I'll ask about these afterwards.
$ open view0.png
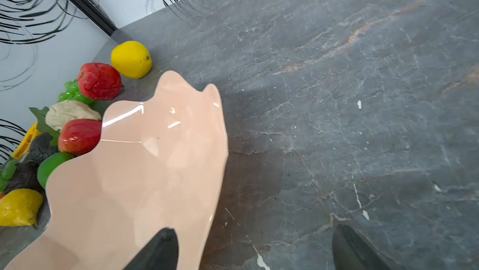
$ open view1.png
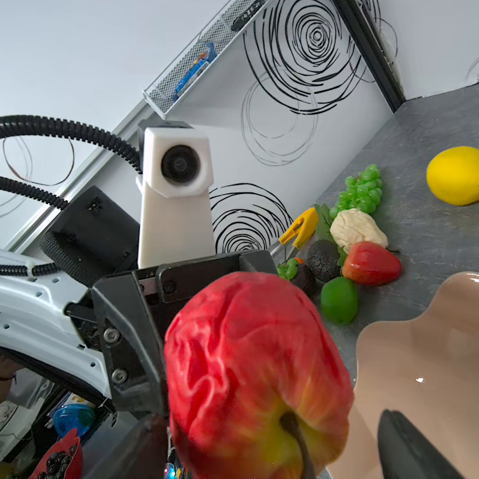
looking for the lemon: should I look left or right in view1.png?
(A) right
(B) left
A
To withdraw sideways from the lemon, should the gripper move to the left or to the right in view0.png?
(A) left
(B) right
B
